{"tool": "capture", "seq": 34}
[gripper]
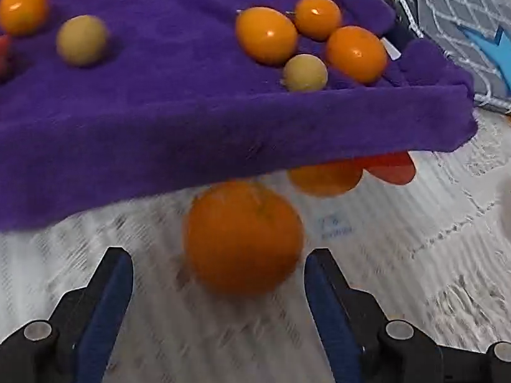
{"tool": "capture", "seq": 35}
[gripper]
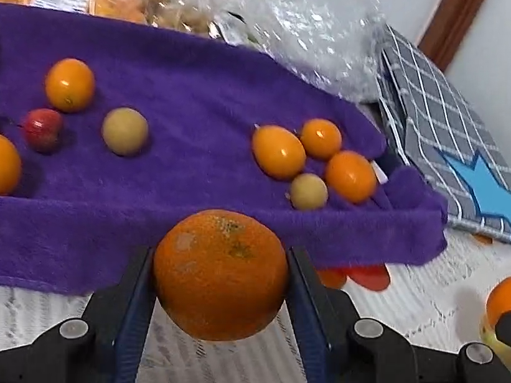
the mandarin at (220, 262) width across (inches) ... 1.5
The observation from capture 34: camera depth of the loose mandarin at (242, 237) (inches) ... 4.6
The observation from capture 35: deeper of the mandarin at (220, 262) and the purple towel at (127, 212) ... purple towel
